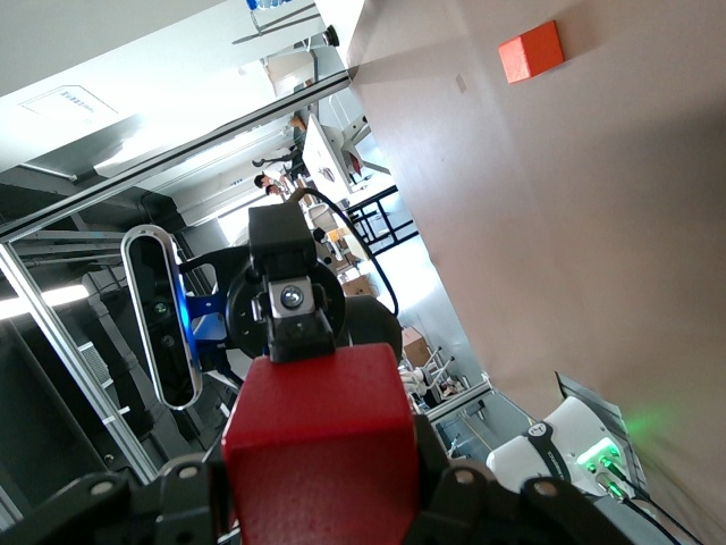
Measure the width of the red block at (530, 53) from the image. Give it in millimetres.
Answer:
My estimate is 46 mm.
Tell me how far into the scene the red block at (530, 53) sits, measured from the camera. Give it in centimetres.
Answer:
That's 50.6 cm.
